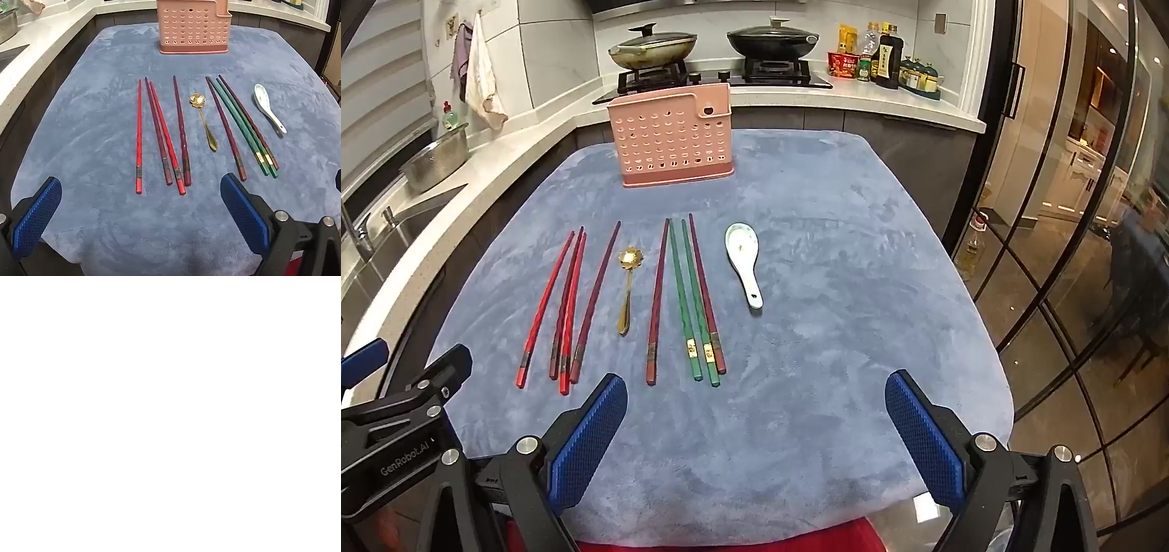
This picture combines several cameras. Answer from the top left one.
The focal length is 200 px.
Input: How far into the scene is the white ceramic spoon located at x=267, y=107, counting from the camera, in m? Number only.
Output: 0.334
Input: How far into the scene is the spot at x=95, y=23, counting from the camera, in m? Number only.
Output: 0.737
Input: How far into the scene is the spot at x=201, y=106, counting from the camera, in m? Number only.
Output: 0.343
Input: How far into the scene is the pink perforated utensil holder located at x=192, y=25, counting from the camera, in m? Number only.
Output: 0.403
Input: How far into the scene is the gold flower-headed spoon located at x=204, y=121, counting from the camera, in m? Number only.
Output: 0.324
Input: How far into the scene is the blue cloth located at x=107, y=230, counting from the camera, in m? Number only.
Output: 0.214
